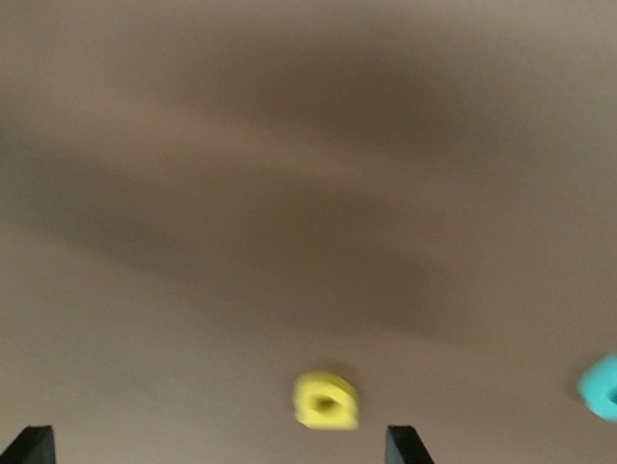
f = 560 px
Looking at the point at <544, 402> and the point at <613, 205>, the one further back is the point at <544, 402>.
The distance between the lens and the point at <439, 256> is 8.6 inches.
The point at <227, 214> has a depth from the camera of 8.5 inches.
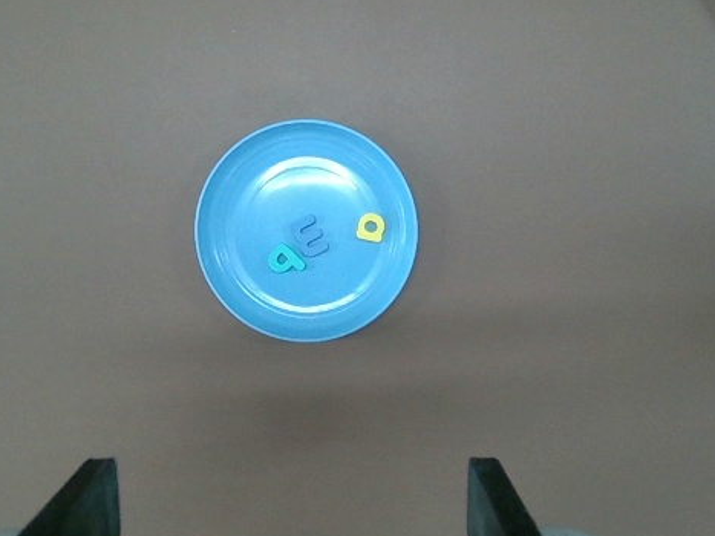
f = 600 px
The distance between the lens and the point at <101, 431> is 22.2 inches.
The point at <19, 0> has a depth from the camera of 20.3 inches.
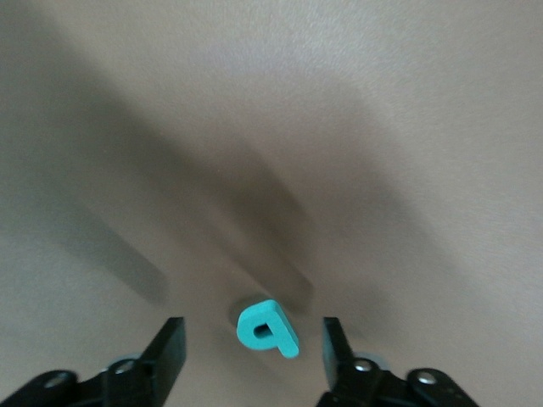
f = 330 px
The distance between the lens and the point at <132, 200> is 6.0 inches.
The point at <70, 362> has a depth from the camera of 7.5 inches.
